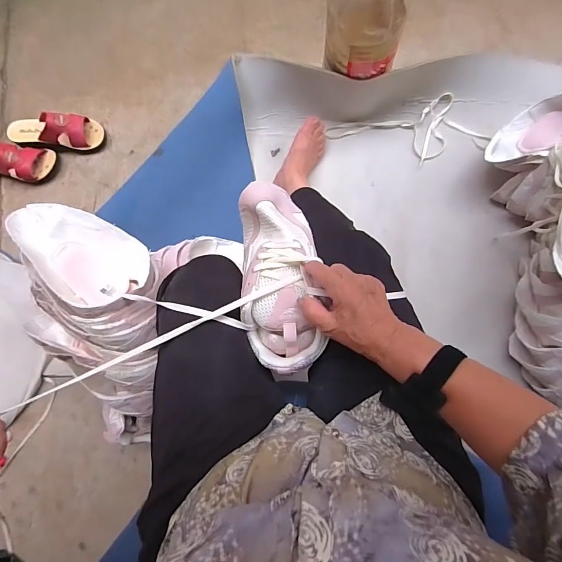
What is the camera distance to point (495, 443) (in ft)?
0.91

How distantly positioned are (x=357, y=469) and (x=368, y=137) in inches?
28.55

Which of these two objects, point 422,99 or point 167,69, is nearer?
point 422,99

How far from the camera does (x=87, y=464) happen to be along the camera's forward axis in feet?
2.63

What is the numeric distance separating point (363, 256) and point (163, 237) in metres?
0.53

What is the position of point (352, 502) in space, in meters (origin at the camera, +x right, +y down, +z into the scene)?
(0.047, 0.146, 0.228)

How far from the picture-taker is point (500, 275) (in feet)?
2.43

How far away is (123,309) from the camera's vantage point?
511 mm

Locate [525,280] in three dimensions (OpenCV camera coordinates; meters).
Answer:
(0.483, -0.001, 0.683)

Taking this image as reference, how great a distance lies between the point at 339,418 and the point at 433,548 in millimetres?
152

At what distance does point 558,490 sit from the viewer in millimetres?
229

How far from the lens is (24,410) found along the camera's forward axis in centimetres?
81.6

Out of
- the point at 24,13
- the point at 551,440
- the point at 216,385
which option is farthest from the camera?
the point at 24,13

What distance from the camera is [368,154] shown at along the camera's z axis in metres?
0.80

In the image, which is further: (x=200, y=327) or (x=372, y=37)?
(x=372, y=37)

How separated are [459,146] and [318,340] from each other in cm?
64.9

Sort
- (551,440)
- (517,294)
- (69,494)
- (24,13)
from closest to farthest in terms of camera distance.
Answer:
(551,440), (517,294), (69,494), (24,13)

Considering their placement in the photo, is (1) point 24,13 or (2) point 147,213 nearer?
(2) point 147,213

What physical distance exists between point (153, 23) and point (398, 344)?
997 mm

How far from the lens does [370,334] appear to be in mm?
345

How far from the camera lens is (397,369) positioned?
33.3 cm

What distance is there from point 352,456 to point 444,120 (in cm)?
79.7

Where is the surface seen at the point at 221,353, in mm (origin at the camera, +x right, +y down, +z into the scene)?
(-69, 85, 404)
